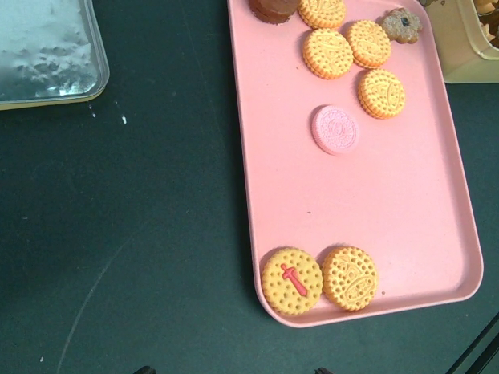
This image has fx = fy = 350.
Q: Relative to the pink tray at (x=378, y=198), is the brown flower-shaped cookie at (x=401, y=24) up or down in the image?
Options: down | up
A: up
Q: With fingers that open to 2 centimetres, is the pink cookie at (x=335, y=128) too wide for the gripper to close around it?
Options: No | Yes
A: Yes
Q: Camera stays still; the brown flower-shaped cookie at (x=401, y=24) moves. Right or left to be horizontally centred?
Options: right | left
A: left
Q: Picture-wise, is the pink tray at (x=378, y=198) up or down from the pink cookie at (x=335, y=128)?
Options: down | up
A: down
